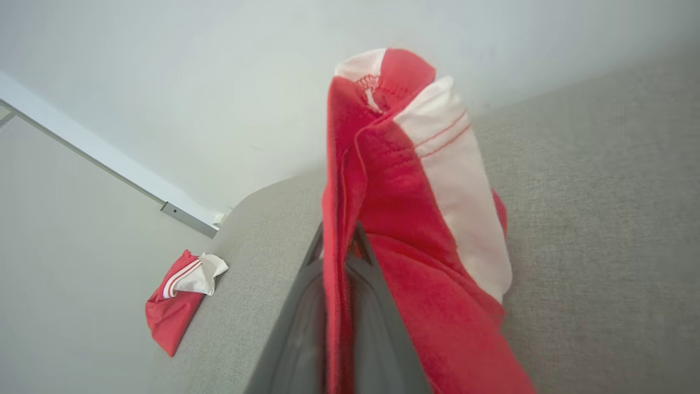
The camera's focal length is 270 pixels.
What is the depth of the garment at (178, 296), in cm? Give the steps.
True span ≈ 6.5 cm
Opposite edges: (160, 284), (196, 308)
Span in pixels = √((196 - 160)² + (308 - 284)²) = 43 px
Distance from the camera = focal length × true span / span in pixels = 270 × 6.5 / 43 = 40.8 cm
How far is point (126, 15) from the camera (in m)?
0.485
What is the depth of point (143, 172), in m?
0.960
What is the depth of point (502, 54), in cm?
37.1
